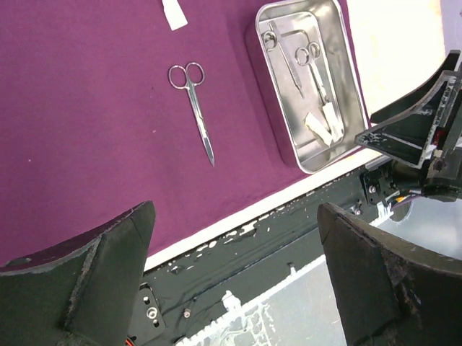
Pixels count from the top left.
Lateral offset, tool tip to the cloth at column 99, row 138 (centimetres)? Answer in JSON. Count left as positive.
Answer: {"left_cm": 15.8}
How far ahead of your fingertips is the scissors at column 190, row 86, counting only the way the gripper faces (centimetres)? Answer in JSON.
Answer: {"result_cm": 24.2}
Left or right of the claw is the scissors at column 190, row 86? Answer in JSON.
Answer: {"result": "left"}
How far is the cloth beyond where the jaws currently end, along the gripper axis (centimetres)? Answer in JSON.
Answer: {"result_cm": 15.6}
